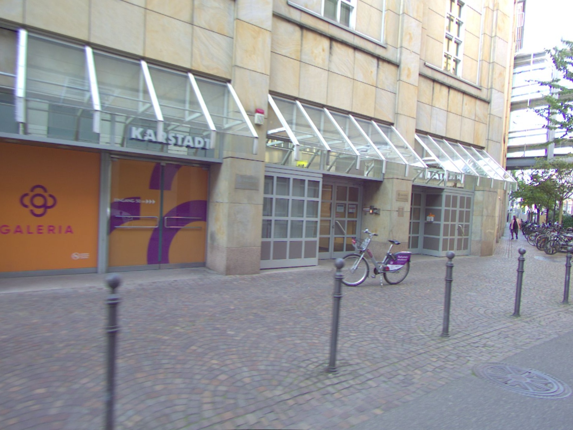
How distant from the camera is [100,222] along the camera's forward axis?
21.9ft

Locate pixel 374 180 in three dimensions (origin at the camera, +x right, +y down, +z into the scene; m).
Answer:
(2.62, -1.01, 10.78)

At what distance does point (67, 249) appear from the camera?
6413 mm

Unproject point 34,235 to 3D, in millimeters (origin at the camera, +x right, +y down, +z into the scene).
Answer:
(-4510, 347, 6078)

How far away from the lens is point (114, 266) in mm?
6917

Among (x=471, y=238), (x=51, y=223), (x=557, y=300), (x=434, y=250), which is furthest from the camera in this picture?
(x=471, y=238)

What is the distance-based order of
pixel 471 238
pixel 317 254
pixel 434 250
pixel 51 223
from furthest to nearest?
pixel 471 238, pixel 434 250, pixel 317 254, pixel 51 223

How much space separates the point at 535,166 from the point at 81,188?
24.4 meters

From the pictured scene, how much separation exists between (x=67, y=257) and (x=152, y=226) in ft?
5.41

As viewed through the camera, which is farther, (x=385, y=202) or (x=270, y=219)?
(x=385, y=202)

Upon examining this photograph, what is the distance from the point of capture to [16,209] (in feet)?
19.4

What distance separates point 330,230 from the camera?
34.5 ft

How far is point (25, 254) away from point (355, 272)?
620 centimetres

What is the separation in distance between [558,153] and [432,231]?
1718 centimetres

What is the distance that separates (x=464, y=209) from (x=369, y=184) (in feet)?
16.1

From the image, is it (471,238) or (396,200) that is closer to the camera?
(396,200)

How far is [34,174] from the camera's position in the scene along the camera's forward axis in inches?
237

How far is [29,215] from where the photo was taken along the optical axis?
6.01 meters

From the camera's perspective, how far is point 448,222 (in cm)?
1296

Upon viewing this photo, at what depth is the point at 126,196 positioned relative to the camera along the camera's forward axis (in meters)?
6.97

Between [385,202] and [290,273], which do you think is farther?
[385,202]

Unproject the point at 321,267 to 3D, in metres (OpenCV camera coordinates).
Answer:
(0.84, 1.24, 8.75)

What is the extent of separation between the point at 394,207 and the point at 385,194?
17.9 inches
